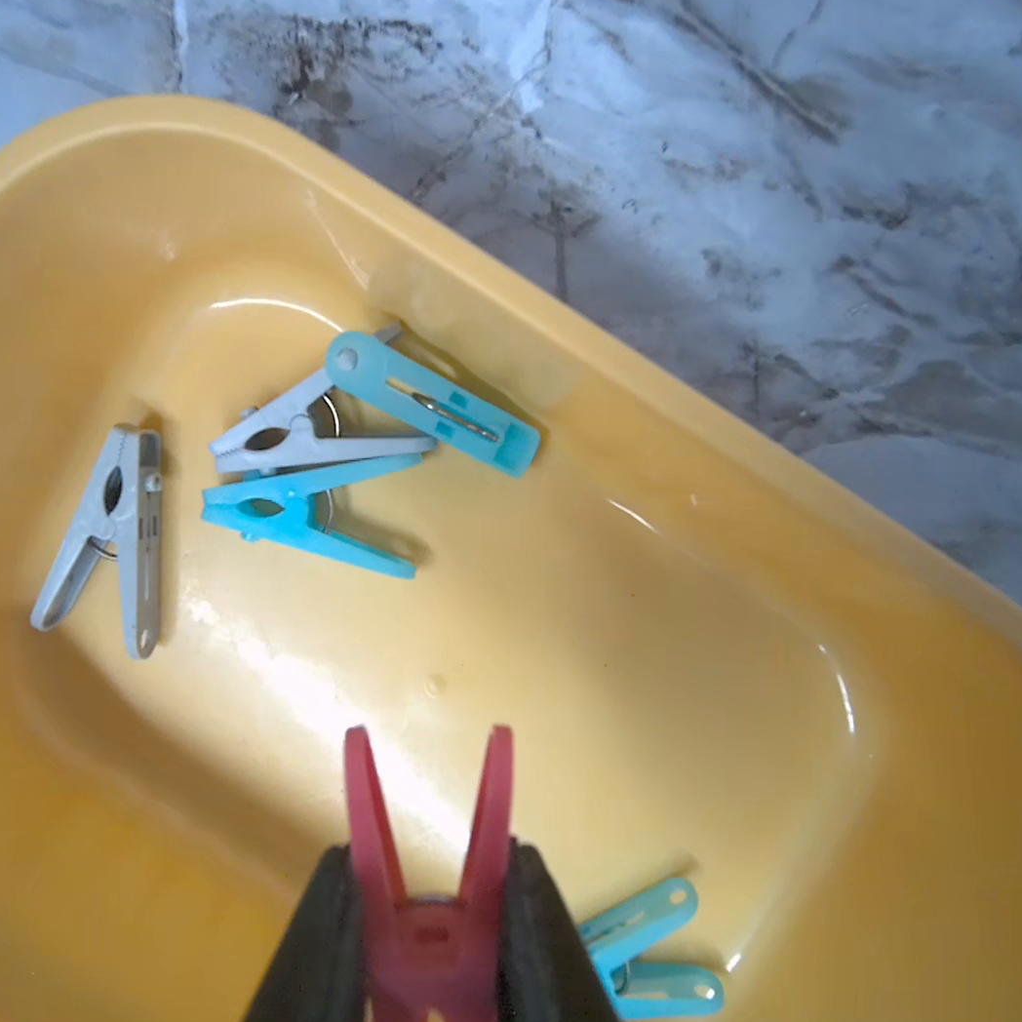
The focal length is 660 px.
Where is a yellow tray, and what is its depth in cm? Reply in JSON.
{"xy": [41, 821], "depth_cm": 16.1}
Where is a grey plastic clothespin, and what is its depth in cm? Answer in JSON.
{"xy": [119, 508], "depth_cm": 16.6}
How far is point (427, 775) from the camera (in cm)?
18.2
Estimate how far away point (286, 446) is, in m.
0.163
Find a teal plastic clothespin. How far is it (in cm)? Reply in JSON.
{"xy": [652, 988], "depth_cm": 17.9}
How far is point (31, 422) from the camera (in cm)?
15.5
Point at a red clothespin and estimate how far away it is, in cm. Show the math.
Position in the image: (431, 939)
Edges: (363, 911), (501, 911)
Span in the image = 501 − 363 = 138 px
Physical span ≈ 1.7 cm
Distance from the camera = focal length × physical span / span in the image = 660 × 1.7 / 138 = 8.1 cm
